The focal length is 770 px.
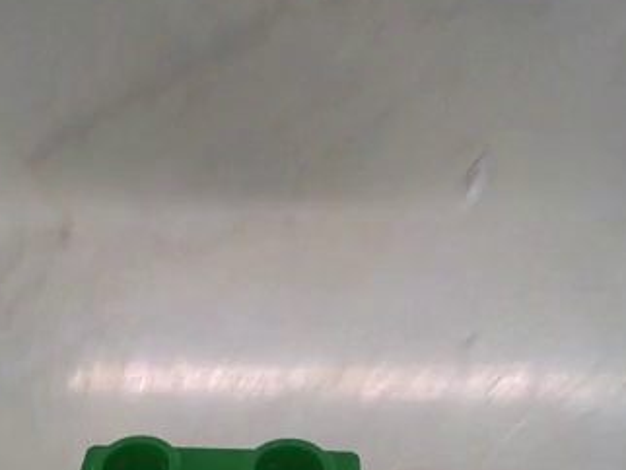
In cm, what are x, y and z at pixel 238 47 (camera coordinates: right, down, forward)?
(-1.6, -3.8, 15.9)

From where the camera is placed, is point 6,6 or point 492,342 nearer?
point 6,6

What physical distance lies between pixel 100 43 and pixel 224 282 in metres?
0.06

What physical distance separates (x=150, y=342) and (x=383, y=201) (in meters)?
0.06

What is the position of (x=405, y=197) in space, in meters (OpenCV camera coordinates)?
(0.019, -0.008, 0.169)

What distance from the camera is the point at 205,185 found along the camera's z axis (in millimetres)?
165

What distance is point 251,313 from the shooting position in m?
0.17

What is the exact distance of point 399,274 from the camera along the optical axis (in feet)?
0.57

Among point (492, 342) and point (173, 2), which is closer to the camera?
point (173, 2)

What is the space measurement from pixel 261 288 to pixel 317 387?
0.03 meters

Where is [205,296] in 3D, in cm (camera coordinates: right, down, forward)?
(-2.4, 1.4, 17.1)

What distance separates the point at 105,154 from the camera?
0.16 meters

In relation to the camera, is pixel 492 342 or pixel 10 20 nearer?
pixel 10 20

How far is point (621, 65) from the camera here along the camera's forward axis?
16.5cm

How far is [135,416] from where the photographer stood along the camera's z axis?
176 mm

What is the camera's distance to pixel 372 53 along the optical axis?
6.34 inches

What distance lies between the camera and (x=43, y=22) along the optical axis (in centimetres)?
15.5

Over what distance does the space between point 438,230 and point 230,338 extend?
2.04 inches

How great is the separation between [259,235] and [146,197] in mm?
26

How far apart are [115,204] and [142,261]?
0.046 feet

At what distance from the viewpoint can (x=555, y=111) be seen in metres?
0.17
